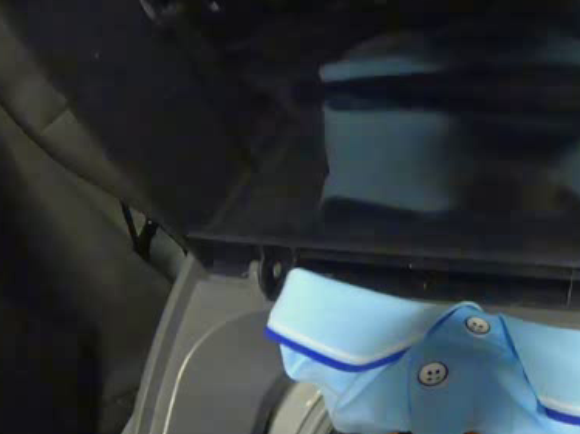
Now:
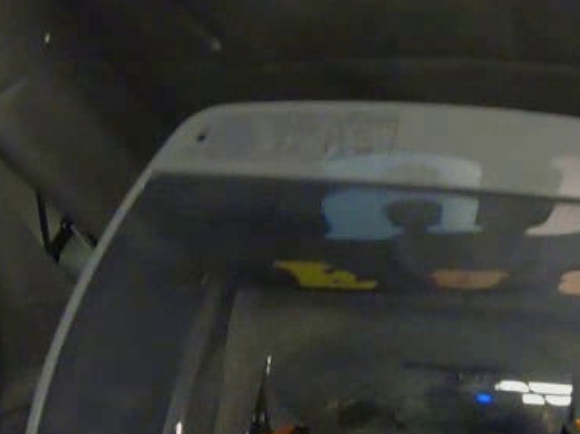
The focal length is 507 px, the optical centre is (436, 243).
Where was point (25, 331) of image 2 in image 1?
[124, 321]
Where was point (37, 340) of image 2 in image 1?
[138, 328]
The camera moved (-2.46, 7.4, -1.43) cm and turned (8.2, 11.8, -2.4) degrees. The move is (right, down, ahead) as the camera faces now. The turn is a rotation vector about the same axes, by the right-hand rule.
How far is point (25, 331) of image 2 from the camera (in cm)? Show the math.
Match in image 1: (124, 321)
Lens distortion: too large to triangulate
Depth ≈ 70.4 cm
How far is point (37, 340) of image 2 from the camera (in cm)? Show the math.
Match in image 1: (138, 328)
Lens distortion: too large to triangulate
Depth ≈ 73.9 cm
